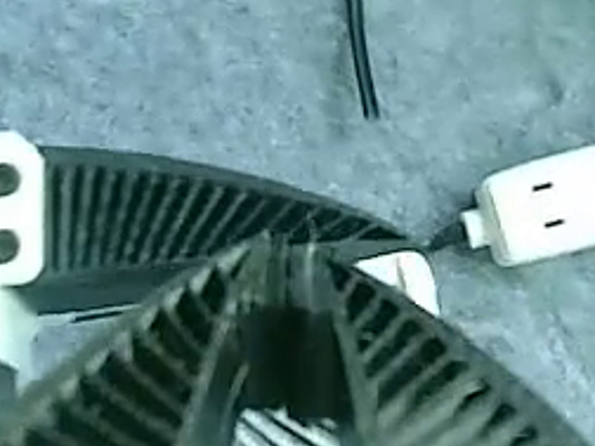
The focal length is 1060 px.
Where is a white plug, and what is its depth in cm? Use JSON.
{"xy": [572, 201], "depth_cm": 33.2}
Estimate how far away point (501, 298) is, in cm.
34.0
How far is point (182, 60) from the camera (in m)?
0.342
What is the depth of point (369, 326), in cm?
10.8
